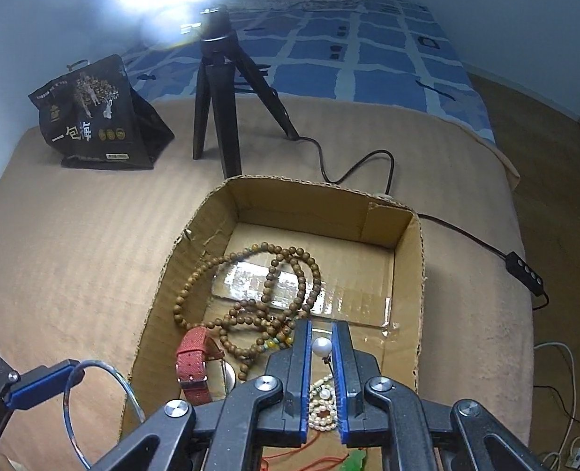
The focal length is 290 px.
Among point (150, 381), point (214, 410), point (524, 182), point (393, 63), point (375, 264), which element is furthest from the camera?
point (524, 182)

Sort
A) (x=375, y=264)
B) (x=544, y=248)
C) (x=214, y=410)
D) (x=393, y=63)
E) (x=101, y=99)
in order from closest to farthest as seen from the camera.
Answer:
(x=214, y=410) < (x=375, y=264) < (x=101, y=99) < (x=393, y=63) < (x=544, y=248)

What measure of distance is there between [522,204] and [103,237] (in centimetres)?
105.9

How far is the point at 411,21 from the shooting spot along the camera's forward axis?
703 mm

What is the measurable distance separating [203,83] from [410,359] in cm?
29.2

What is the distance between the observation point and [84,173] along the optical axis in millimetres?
366

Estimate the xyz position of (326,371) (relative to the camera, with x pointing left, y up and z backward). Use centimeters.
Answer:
(-2.7, -10.7, -20.7)

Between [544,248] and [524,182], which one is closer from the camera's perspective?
[544,248]

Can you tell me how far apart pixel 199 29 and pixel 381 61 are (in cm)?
45.6

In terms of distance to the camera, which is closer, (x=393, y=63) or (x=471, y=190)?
(x=471, y=190)

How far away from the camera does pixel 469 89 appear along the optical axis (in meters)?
0.448

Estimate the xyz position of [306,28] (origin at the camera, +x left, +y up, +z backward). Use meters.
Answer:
(-0.029, 0.548, -0.619)

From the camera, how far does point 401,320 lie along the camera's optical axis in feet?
0.650

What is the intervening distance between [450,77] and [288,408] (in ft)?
2.137

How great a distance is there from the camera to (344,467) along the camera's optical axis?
0.159m

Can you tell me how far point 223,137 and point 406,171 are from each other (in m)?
0.208

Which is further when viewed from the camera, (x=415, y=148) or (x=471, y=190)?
(x=415, y=148)

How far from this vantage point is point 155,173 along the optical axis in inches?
13.50

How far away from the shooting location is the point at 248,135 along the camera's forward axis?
363 mm

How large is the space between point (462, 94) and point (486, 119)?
0.268 feet

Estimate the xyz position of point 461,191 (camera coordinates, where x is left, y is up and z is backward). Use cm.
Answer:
(-20.3, 5.6, -29.9)

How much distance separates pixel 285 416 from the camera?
0.067 metres

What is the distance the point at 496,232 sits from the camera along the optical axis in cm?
27.0
